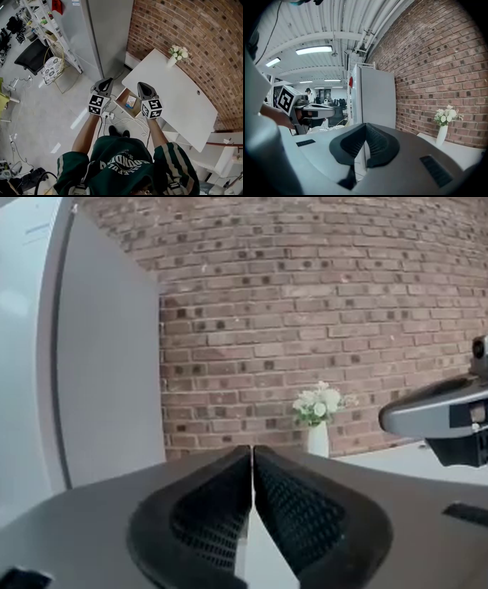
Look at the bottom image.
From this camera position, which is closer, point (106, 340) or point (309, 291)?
point (106, 340)

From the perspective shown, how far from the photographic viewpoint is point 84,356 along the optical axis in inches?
15.62

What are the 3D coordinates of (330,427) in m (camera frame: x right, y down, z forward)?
(0.362, 0.153, 0.882)

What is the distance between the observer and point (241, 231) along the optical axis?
2.529ft

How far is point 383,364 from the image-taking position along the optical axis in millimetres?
832

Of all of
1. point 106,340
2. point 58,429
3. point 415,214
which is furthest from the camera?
point 415,214

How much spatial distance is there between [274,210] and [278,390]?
82.1 centimetres

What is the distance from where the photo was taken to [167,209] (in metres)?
0.765

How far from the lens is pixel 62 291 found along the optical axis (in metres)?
0.306

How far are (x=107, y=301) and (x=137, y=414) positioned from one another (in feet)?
1.130

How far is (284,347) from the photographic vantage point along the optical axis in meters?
0.840

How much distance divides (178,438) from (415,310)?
48.16 inches

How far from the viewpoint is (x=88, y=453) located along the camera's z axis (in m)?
0.417

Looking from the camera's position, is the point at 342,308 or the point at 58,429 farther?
the point at 342,308

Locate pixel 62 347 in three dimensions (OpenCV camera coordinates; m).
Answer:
(-0.341, -0.068, 0.332)

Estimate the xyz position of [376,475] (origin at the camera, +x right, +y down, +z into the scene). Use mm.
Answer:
(49, 33, 74)

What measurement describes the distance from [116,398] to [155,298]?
431 mm

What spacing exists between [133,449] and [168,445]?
322 mm

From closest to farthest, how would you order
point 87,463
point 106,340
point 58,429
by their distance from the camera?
1. point 58,429
2. point 87,463
3. point 106,340

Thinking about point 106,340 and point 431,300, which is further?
point 431,300

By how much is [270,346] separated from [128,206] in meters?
1.043

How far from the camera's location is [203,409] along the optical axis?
2.937 feet

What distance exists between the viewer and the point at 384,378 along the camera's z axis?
0.842 metres
